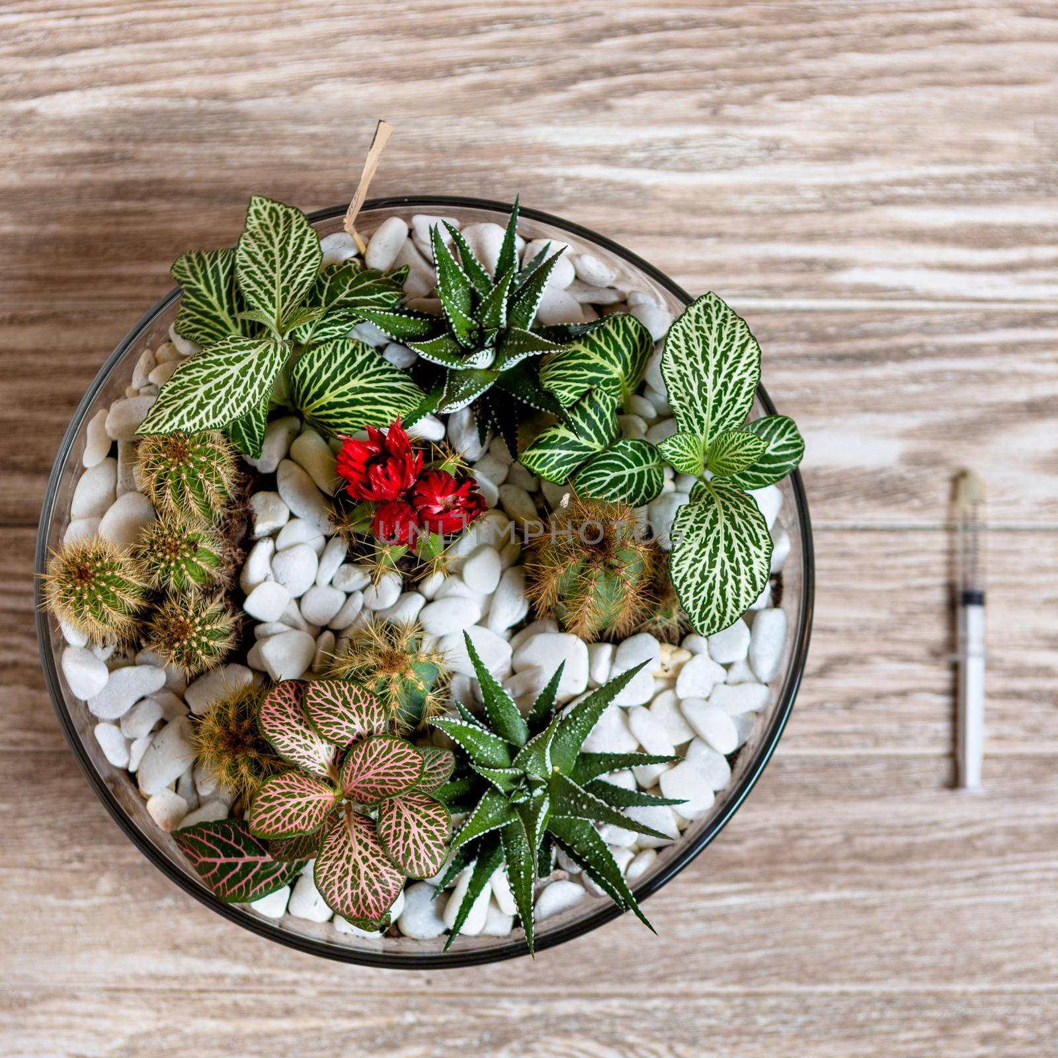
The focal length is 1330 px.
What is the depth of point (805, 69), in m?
0.50
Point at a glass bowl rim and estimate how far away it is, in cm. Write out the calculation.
Location: (426, 957)
Endpoints: (40, 608), (791, 697)
Size in the image = sqrt((791 - 40)^2 + (697 - 608)^2) = 756 px
Physical size ≈ 24.7 cm
Depth = focal length * physical size / size in the image = 1330 * 24.7 / 756 = 43.5 cm
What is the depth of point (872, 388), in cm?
49.9
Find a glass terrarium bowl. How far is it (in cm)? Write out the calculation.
Location: (401, 947)
Endpoints: (41, 613), (803, 666)
Size in the image = sqrt((803 - 41)^2 + (666 - 613)^2) = 764 px
Physical size ≈ 24.9 cm
Depth = focal length * physical size / size in the image = 1330 * 24.9 / 764 = 43.3 cm
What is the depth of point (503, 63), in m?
0.50
